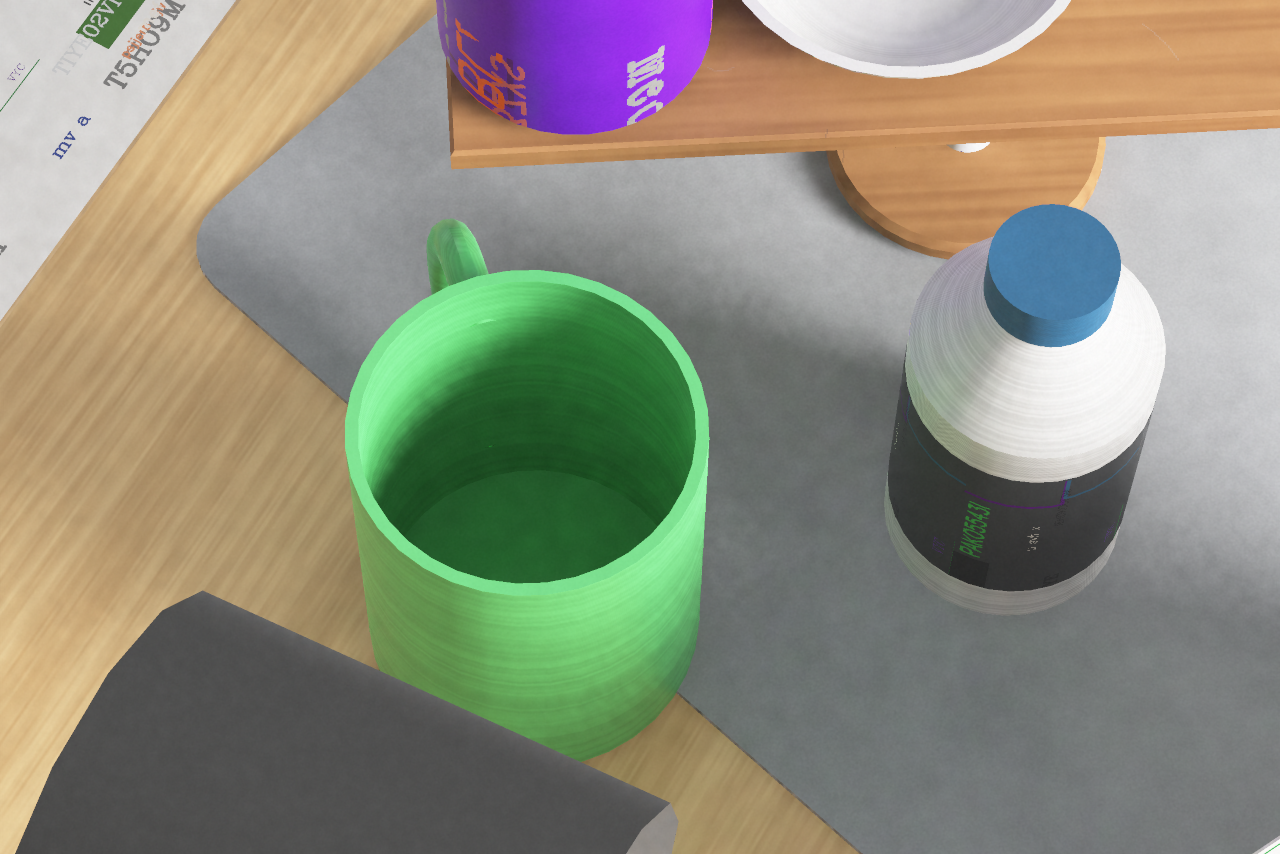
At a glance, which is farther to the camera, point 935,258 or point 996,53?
point 935,258

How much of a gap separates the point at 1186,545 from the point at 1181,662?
0.033 meters

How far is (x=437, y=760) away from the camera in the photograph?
1.752ft

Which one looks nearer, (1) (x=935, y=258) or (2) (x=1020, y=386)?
(2) (x=1020, y=386)

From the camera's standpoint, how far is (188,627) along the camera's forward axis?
1.786 ft

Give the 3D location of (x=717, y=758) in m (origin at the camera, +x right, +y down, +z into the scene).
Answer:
(0.019, 0.082, 0.959)

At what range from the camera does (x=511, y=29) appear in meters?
0.882

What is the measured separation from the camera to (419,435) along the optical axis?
3.096 ft

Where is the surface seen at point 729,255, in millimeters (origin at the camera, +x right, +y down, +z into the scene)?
(24, -45, 1021)

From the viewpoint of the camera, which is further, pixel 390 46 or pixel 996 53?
pixel 390 46

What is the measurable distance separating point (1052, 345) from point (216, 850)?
393 millimetres

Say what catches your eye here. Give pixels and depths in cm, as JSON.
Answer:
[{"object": "mug", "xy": [531, 488], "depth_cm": 98.5}]

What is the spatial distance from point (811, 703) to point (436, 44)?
8.51 inches

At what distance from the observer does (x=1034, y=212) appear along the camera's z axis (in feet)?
2.883

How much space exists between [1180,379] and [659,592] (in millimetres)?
184

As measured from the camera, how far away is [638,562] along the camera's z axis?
86.7 cm

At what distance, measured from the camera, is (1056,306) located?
0.868 metres

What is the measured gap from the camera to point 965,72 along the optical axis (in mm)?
933
